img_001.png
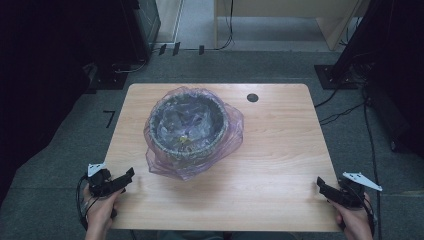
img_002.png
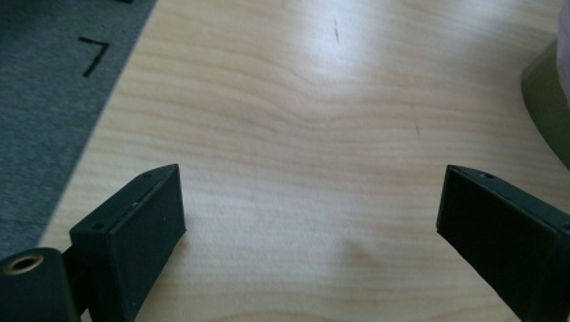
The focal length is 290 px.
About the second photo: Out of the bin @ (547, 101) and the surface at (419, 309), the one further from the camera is the bin @ (547, 101).
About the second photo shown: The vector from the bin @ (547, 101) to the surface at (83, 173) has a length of 26.8 cm.
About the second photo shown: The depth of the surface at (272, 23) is 18.4 cm.
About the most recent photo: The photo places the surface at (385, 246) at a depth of 12.8 cm.
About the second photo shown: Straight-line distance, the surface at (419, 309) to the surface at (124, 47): 116.7 cm.
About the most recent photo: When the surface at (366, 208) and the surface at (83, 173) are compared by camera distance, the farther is the surface at (366, 208).
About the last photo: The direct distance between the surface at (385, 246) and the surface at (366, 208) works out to 1.8 cm.
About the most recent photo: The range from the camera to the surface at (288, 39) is 18.0 cm.
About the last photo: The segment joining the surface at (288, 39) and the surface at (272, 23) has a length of 1.6 cm.
